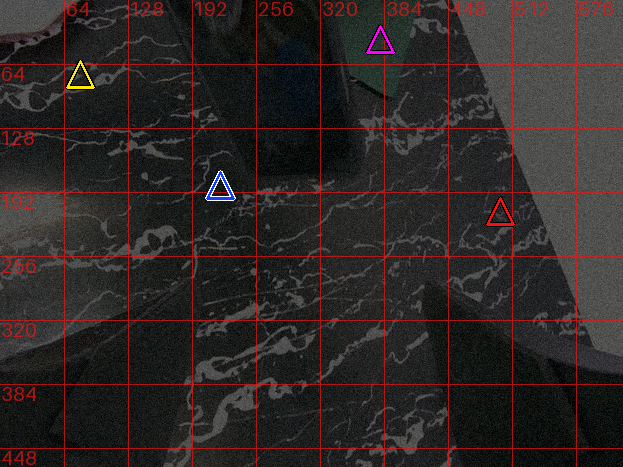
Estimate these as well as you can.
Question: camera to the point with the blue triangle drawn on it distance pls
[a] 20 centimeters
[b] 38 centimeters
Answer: b

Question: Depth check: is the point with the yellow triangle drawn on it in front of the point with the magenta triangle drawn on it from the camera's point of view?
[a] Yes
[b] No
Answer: a

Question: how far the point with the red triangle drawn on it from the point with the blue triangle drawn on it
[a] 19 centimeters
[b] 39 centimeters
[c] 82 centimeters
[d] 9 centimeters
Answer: b

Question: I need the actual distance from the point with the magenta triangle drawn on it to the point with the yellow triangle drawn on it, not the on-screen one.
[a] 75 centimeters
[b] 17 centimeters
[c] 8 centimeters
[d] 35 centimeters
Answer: d

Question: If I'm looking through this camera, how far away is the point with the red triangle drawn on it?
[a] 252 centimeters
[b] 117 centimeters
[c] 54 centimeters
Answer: c

